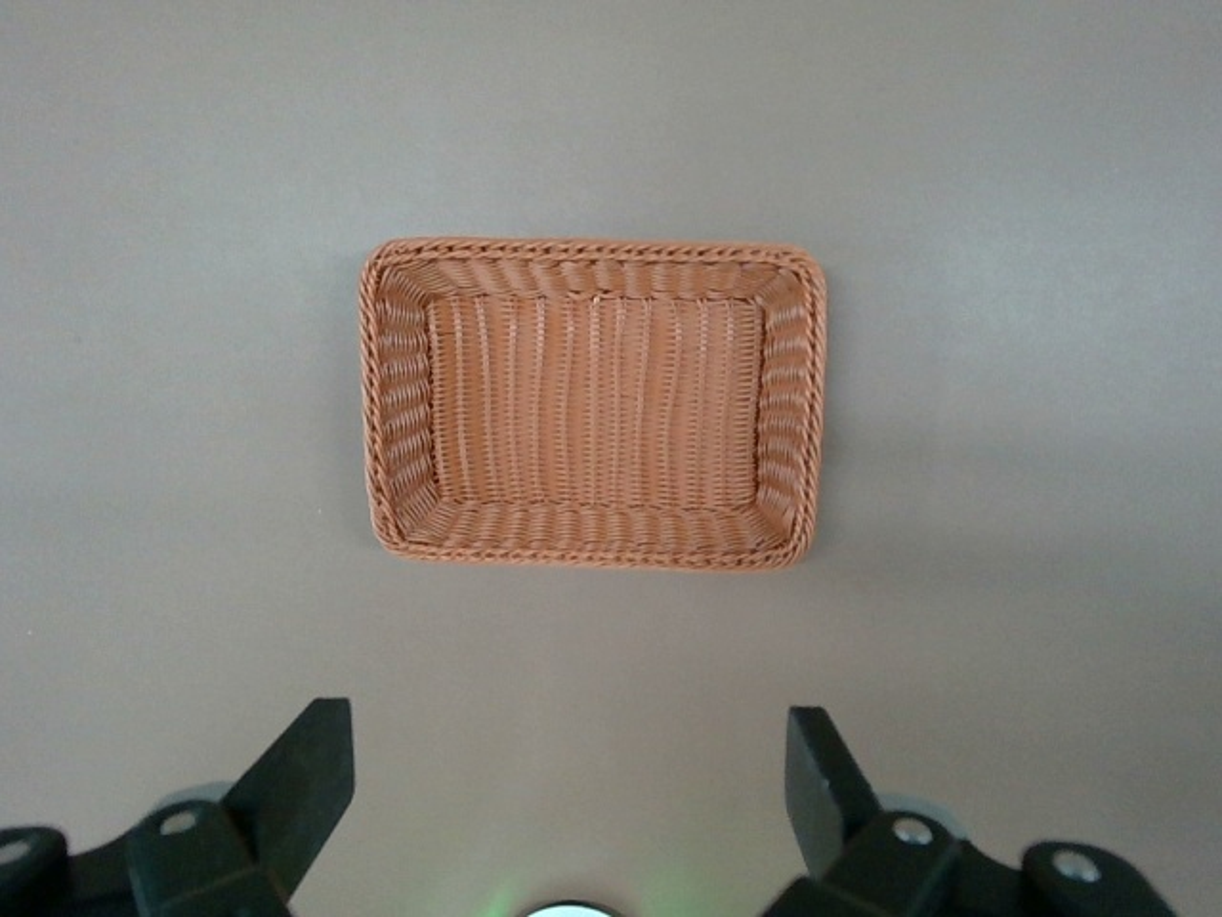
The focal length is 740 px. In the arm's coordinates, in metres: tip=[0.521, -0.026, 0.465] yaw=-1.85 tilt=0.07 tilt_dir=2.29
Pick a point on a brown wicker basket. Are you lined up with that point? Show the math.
Brown wicker basket: at (592, 251)
Where the gripper would land: (625, 461)
Error right in the image ≈ -0.019 m
Error up in the image ≈ 0.164 m
Image right, in the arm's axes = (cos(yaw), sin(yaw)) = (cos(-1.85), sin(-1.85)) = (-0.276, -0.961)
Image up, in the arm's axes = (-sin(yaw), cos(yaw)) = (0.961, -0.276)
Move = error right * image right + error up * image up = -0.019 * (-0.276, -0.961) + 0.164 * (0.961, -0.276) = (0.163, -0.027) m
Goal = tip + move = (0.521, -0.026) + (0.163, -0.027) = (0.684, -0.053) m
Distance to move = sqrt(0.163^2 + (-0.027)^2) = 0.165 m
Lined up (within 0.02 m)? 0.165 >= 0.02, so no
